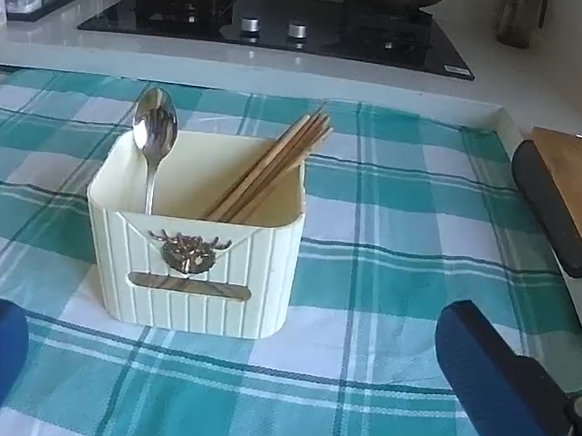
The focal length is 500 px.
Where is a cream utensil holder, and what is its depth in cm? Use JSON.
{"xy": [172, 268], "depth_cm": 36.1}
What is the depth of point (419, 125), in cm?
74.2
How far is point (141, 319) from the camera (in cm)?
40.0
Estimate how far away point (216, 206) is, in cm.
42.6
